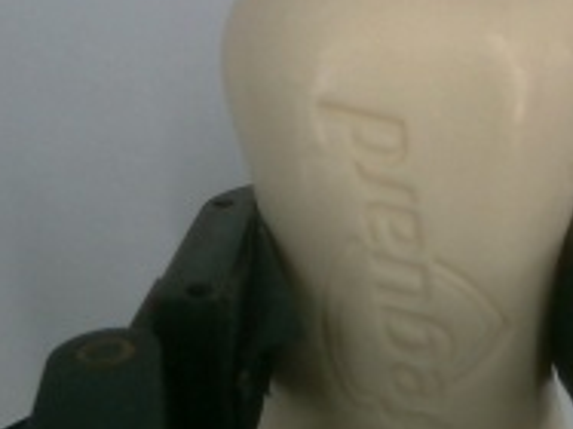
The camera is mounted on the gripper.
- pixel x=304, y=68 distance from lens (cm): 8
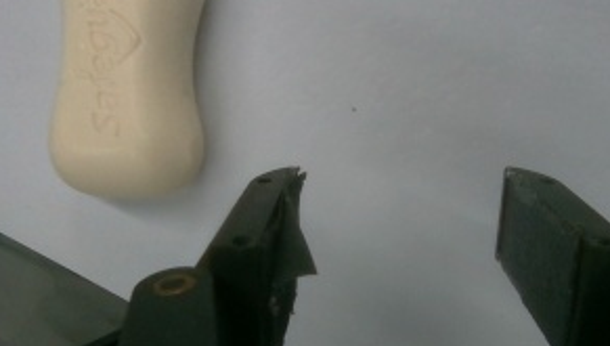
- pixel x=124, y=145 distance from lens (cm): 15
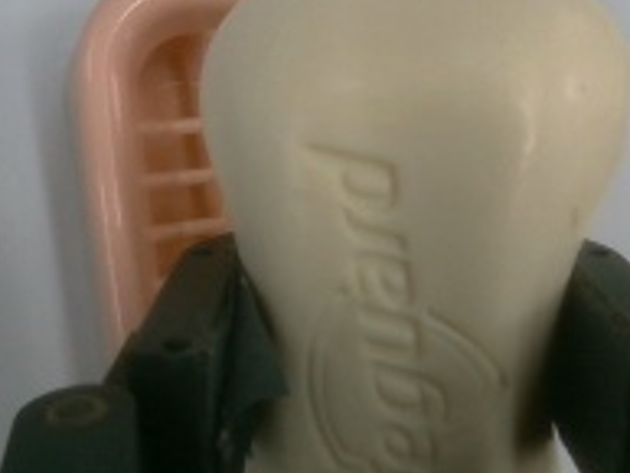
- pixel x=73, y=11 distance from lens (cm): 14
